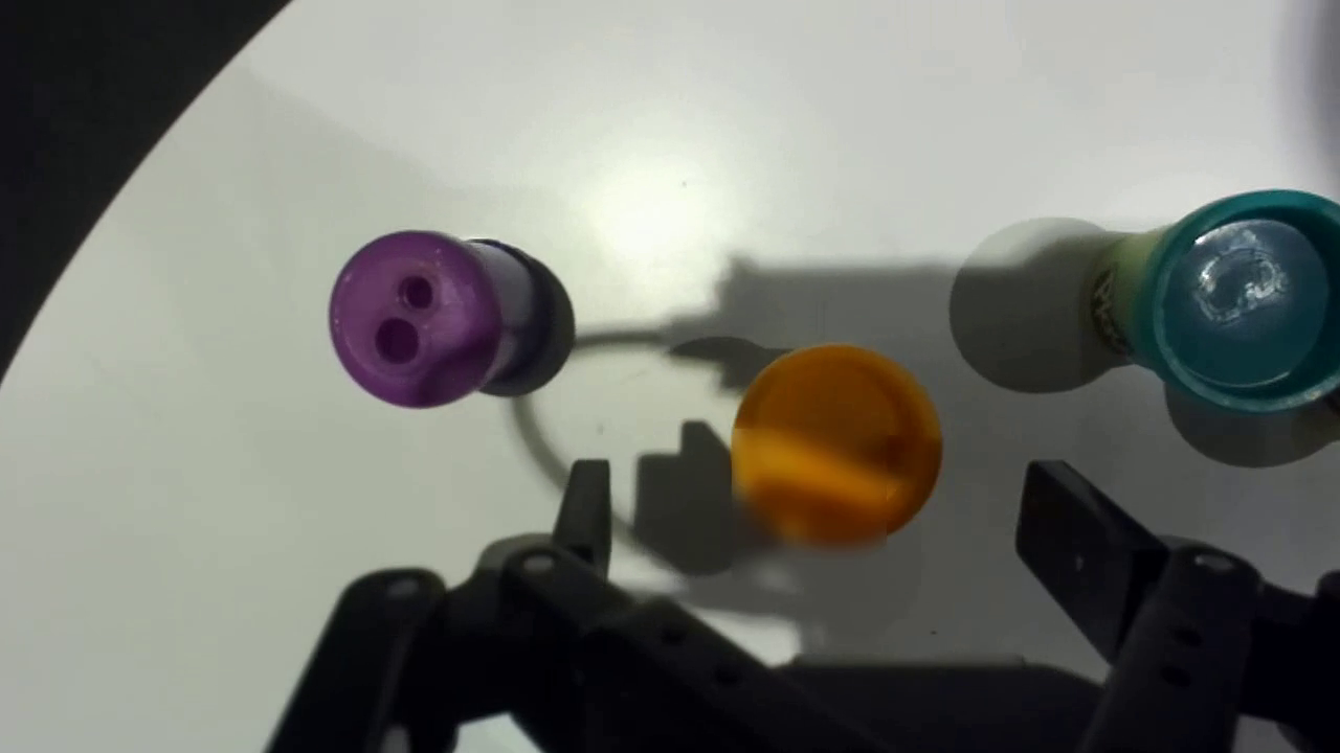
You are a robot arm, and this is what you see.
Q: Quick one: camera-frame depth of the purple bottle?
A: 19.1 centimetres
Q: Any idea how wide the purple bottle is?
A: 4.2 centimetres
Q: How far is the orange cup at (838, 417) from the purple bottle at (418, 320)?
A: 10.6 centimetres
